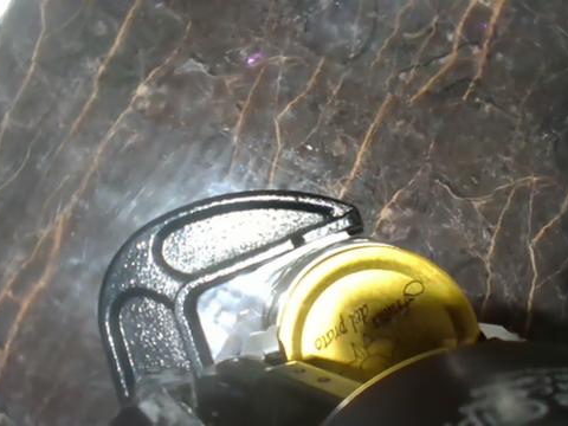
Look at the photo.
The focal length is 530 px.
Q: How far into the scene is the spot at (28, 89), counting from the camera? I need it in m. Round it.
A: 0.29
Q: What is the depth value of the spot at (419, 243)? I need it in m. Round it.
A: 0.28
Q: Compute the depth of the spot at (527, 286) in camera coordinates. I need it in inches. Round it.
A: 11
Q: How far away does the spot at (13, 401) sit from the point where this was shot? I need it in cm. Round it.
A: 27
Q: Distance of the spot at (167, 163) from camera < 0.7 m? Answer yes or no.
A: Yes.
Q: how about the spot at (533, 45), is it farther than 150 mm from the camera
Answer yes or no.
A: Yes.
